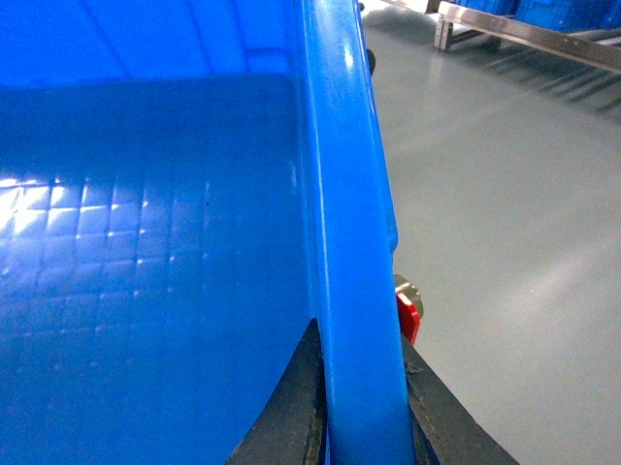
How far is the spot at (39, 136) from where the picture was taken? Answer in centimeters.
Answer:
Depth: 30 cm.
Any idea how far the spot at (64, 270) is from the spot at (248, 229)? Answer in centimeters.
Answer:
My estimate is 12 cm.
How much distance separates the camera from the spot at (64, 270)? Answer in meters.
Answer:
0.25 m, roughly.
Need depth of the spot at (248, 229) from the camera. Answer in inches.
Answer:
Its depth is about 10 in.
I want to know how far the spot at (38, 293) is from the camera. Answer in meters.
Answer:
Roughly 0.25 m from the viewpoint.
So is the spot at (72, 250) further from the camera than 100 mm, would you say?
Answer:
Yes
